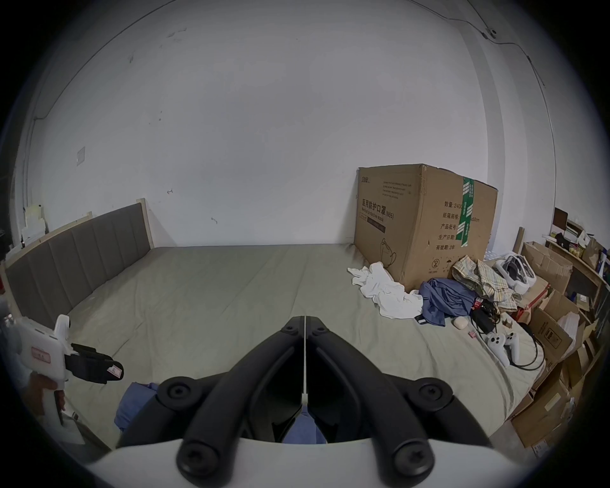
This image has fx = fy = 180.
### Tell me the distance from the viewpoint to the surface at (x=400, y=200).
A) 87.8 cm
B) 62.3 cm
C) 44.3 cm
B

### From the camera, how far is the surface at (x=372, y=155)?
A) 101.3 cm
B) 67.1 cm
A

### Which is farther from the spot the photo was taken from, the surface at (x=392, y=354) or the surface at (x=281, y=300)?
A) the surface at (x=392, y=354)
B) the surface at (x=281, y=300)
B

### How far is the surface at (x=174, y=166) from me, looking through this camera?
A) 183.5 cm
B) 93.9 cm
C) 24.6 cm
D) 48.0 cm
B

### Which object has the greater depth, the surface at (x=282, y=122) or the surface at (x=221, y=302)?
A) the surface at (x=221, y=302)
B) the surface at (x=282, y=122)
B

